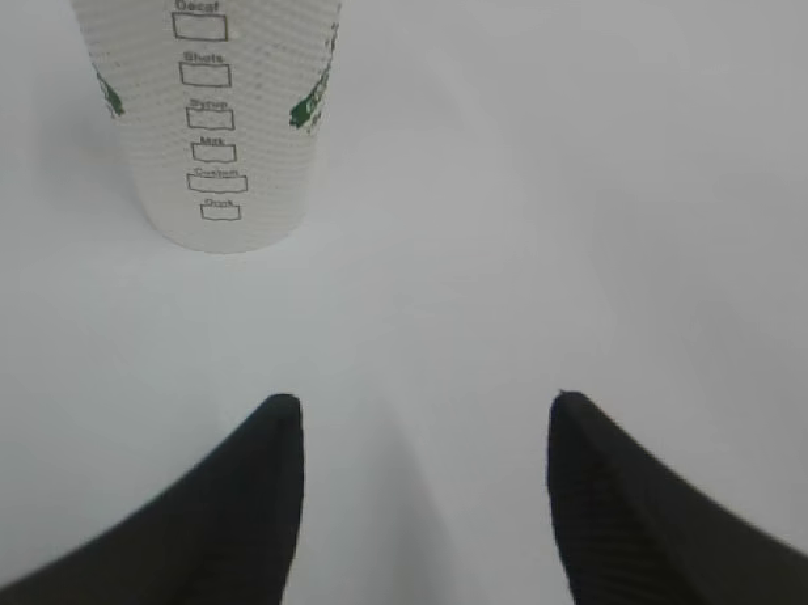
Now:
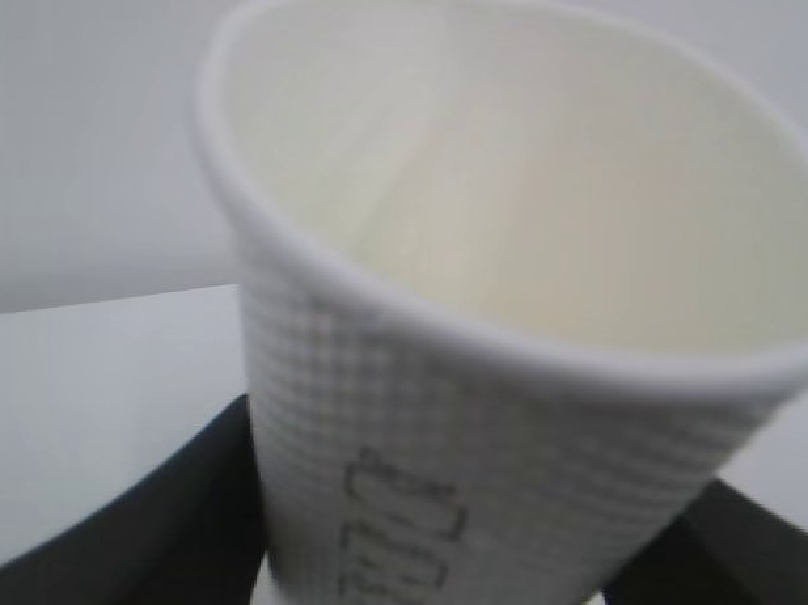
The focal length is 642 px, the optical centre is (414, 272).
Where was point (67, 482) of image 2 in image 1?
[36, 91]
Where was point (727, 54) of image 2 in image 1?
out of view
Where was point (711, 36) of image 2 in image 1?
out of view
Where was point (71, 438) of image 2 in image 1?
[34, 69]
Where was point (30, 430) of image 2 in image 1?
[4, 63]
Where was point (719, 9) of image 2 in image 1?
out of view
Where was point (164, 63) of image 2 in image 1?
out of view
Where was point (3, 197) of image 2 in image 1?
out of view
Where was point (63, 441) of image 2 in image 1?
[29, 70]
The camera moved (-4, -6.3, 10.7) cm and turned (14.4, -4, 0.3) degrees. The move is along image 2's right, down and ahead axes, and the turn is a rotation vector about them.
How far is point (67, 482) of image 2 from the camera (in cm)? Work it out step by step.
Same point in image 1: (36, 91)
Lens distortion: small
Corrected for the turn = (36, 91) rotated by (-14.4, 4, -0.3) degrees = (106, 262)
Disparity in y = 262 − 482 = -220 px
Pixels from centre = 262 − 272 = -10 px
Depth = (focal length × move down − pixels from centre × move ahead) ÷ disparity = (642 × (-6.3) − (-10) × 10.7) ÷ (-220) = (-4044.6 − (-107)) ÷ (-220) = -3937.6 ÷ (-220) = 17.9 cm
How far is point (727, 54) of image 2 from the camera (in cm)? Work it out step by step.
Same point in image 1: out of view, so can't triangulate
Depth ≈ 32.8 cm
